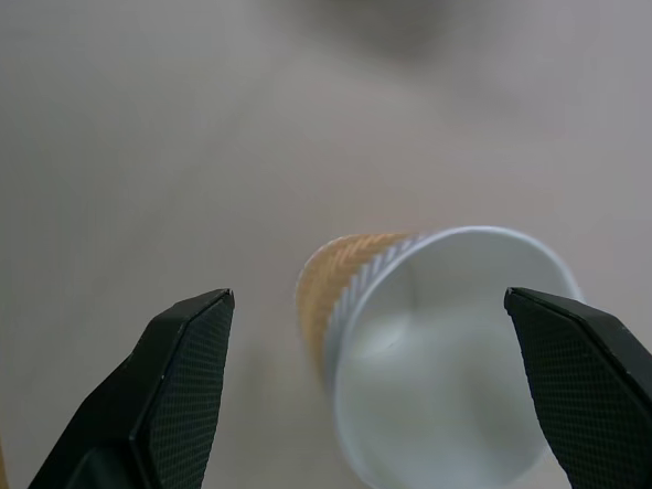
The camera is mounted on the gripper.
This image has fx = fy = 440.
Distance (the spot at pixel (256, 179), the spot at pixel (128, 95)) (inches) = 2
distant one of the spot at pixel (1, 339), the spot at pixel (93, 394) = spot at pixel (1, 339)
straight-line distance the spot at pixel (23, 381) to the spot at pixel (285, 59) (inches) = 6
